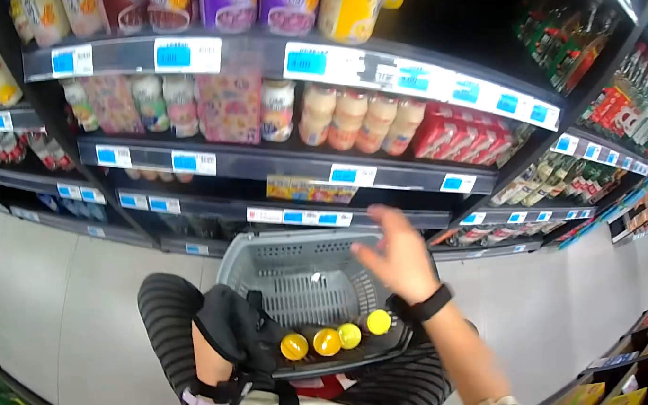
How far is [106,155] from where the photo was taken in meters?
0.418

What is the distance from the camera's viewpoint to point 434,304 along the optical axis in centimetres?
32.2

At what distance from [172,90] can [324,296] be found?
833 mm

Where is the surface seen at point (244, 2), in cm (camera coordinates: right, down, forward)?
(-7.6, -19.6, 22.9)

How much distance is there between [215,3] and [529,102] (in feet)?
1.409

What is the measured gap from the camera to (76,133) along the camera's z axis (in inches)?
15.53

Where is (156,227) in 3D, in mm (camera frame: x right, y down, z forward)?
(-535, 95, 826)

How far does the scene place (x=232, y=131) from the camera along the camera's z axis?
43.8cm

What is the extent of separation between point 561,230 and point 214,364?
159.8 centimetres

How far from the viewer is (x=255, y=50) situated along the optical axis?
29.4 cm

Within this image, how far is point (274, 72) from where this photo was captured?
0.335 metres

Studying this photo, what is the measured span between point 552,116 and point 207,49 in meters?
0.510

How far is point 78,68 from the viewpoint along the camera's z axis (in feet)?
0.768

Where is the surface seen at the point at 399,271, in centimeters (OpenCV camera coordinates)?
(9.3, 8.6, 34.4)

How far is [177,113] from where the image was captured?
394 millimetres

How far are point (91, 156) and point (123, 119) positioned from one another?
0.366 feet

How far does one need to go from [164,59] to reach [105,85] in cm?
16.6

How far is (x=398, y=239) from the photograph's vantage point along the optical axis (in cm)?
35.9
